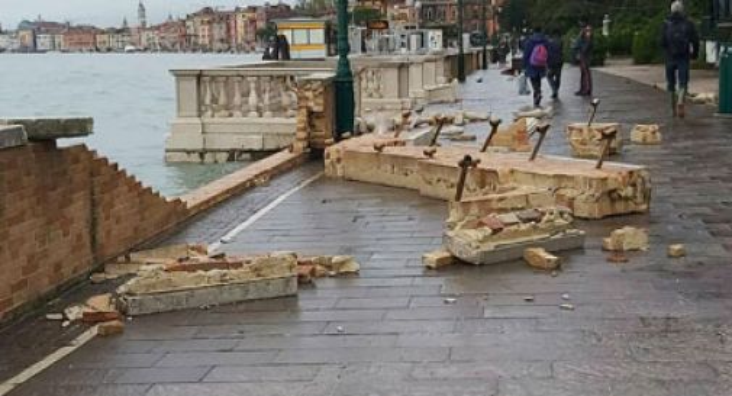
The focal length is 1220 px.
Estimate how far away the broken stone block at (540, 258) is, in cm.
859.4
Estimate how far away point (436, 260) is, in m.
8.789
